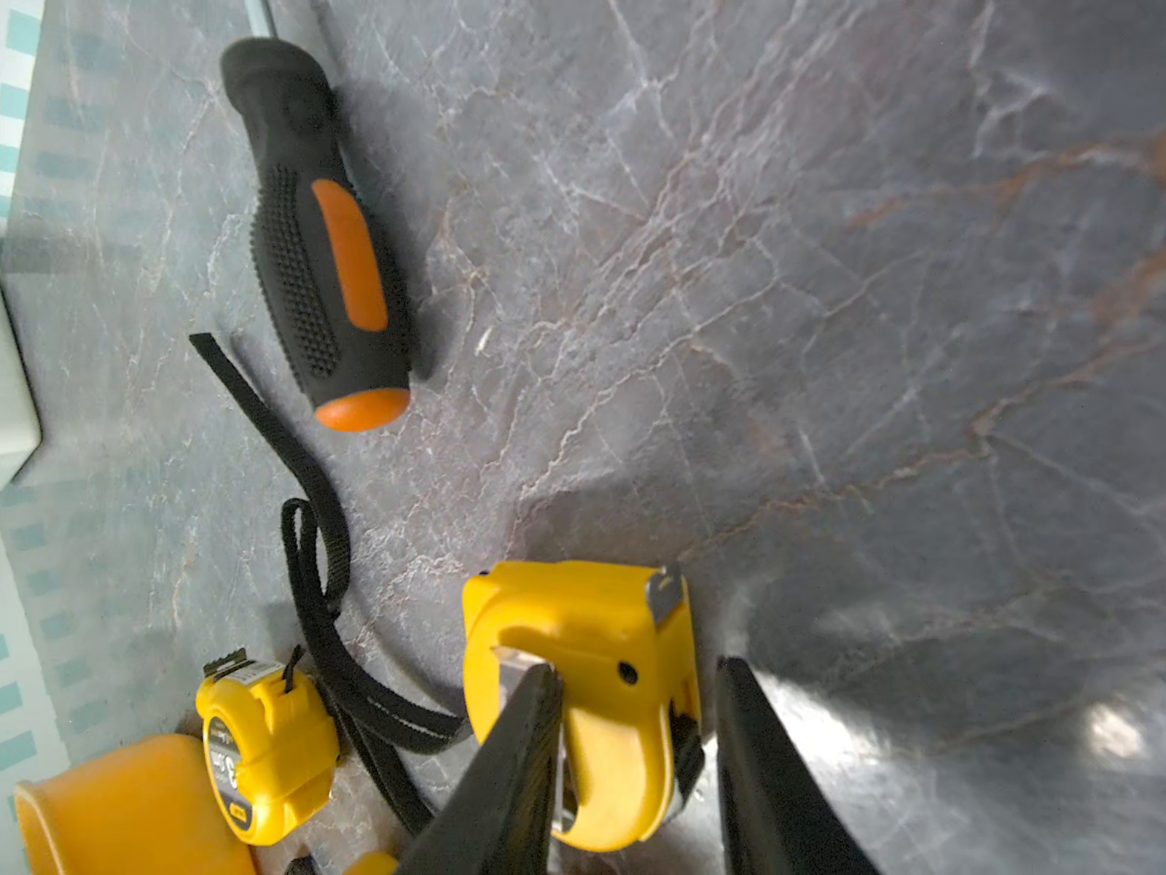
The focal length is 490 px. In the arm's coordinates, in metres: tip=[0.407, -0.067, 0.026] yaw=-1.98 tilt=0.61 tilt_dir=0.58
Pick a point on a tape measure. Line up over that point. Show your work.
Tape measure: at (268, 724)
Where the gripper would land: (637, 702)
Gap right in the image ≈ -0.153 m
Gap up in the image ≈ -0.063 m
Image right, in the arm's axes = (cos(yaw), sin(yaw)) = (cos(-1.98), sin(-1.98)) = (-0.398, -0.917)
Image up, in the arm's axes = (-sin(yaw), cos(yaw)) = (0.917, -0.398)
Move = gap right × image right + gap up × image up = -0.153 × (-0.398, -0.917) + (-0.063) × (0.917, -0.398) = (0.003, 0.165) m
Target = tip + move = (0.407, -0.067) + (0.003, 0.165) = (0.410, 0.098) m
Length of the move = √(0.003² + 0.165²) = 0.165 m
Lined up already (within 0.02 m)? 0.165 ≥ 0.02, so no
